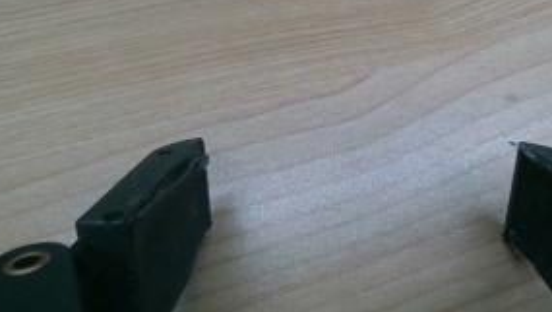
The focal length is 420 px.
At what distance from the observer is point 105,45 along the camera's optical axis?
0.140 metres

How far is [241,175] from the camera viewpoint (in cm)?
11.5

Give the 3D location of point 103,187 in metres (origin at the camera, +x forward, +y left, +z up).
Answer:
(0.117, 0.046, -0.008)

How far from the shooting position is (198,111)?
0.126 metres

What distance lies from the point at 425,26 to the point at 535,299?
0.087 meters

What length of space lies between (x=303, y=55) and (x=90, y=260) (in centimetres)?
8.9

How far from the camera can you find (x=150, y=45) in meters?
0.138

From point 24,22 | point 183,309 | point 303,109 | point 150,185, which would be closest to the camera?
point 150,185

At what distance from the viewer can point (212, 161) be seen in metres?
0.118

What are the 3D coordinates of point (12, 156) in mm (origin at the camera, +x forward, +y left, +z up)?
(124, 73, 0)

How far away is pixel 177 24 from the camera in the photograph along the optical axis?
14.2 centimetres

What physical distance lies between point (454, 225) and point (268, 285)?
49 mm

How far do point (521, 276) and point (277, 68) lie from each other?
88 mm

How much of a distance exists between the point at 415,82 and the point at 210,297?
0.274 feet

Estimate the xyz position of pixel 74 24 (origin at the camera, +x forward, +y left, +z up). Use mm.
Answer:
(145, 66, 44)

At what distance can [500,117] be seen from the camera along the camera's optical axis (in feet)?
0.383

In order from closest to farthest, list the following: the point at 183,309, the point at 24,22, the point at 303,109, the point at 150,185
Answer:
the point at 150,185, the point at 183,309, the point at 303,109, the point at 24,22

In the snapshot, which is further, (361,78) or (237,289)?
(361,78)

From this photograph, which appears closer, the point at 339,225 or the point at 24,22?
the point at 339,225

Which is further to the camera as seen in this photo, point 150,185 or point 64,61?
point 64,61

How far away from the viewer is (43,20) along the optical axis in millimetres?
147

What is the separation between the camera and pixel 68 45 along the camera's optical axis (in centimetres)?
14.1
